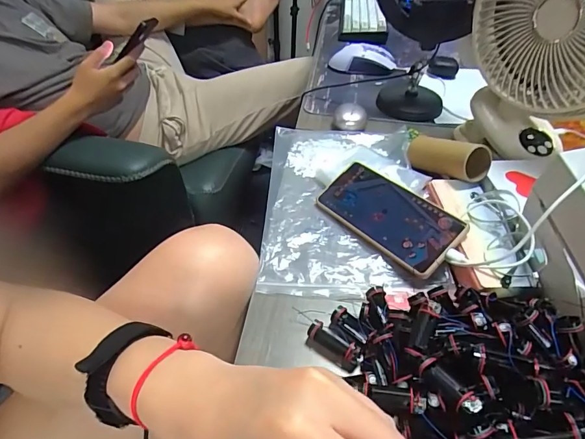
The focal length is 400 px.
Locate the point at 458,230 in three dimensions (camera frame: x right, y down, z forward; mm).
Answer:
(168, 12, 403)

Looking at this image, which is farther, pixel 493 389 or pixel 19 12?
pixel 19 12

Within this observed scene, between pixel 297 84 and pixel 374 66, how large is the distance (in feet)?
1.462

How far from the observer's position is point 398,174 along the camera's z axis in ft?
1.620

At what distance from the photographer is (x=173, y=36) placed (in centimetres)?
138.9

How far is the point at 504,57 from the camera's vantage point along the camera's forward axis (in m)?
0.501

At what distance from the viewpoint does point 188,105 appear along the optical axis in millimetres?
1164

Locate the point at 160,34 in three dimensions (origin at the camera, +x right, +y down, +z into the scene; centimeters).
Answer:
(-45.3, -63.2, 136.4)

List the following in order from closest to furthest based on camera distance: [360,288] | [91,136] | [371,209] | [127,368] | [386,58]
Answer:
[127,368]
[360,288]
[371,209]
[386,58]
[91,136]

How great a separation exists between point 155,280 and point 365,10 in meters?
0.992

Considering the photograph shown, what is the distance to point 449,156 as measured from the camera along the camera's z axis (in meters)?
0.478

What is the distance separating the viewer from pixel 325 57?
802 millimetres

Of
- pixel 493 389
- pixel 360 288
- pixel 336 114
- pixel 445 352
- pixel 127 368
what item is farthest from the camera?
pixel 336 114

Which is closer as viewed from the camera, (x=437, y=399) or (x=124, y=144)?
(x=437, y=399)

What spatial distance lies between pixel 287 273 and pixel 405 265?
12.1 cm

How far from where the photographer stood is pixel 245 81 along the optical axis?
3.858 ft

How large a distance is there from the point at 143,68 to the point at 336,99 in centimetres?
70.1

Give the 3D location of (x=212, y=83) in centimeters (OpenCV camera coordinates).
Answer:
(-23.6, -40.1, 117.7)

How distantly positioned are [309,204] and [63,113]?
0.596 meters

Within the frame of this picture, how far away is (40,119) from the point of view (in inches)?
31.24

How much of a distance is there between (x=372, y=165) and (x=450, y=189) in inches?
3.88

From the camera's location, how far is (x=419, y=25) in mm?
581

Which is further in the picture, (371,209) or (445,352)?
(371,209)
